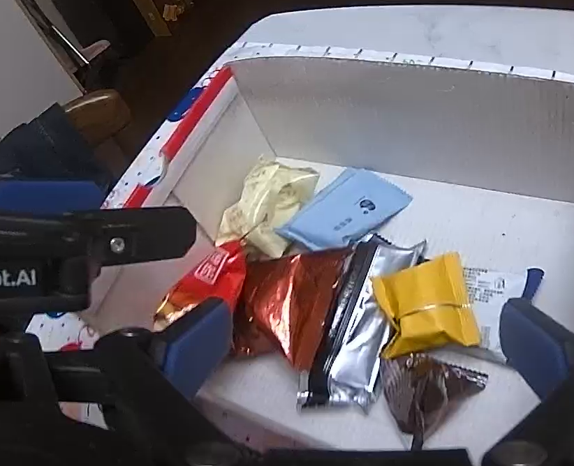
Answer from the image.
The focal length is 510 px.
<question>distance the yellow pack at (429, 303) and the brown pack at (425, 391)
[cm] Roughly is fine. Don't use digits.</question>
<answer>five centimetres</answer>
<question>distance the copper foil bag at (292, 303) and point (461, 164)
[cm] Roughly is fine. Don't use digits.</question>
<answer>fifteen centimetres</answer>
<question>distance the silver bar at (355, 338) and point (456, 297)
[cm] Roughly is fine. Don't use digits.</question>
<answer>six centimetres</answer>
